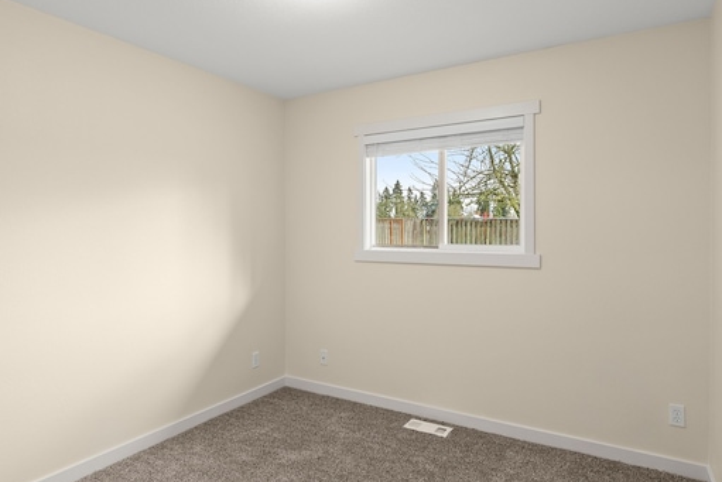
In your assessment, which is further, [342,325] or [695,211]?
[342,325]

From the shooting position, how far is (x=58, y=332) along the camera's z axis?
2488 millimetres

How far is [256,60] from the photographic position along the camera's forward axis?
10.1ft

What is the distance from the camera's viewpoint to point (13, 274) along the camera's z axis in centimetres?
230

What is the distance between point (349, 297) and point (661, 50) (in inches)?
101

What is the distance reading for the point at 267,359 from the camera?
3.90 m

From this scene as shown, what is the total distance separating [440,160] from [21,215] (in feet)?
8.41

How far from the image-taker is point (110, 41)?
2719mm

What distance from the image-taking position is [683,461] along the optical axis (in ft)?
8.38

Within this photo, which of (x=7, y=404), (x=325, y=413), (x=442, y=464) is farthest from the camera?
(x=325, y=413)

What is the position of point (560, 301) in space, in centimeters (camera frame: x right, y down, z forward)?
(122, 37, 288)

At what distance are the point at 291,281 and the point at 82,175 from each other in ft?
6.14

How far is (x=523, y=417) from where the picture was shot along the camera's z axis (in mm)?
3028

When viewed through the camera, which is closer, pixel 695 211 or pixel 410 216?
pixel 695 211

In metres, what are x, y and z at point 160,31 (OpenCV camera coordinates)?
(-1.14, -1.18, 2.65)

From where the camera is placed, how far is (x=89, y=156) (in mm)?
2621

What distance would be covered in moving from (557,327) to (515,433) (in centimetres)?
75

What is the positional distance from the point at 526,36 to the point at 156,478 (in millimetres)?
3234

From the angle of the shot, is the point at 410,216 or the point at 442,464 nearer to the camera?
the point at 442,464

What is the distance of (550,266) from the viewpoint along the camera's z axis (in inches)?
115

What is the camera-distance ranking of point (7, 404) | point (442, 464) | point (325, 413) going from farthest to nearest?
point (325, 413) → point (442, 464) → point (7, 404)

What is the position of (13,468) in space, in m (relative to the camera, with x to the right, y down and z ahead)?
(-1.70, 1.11, 2.31)

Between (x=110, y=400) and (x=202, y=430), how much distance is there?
68 cm
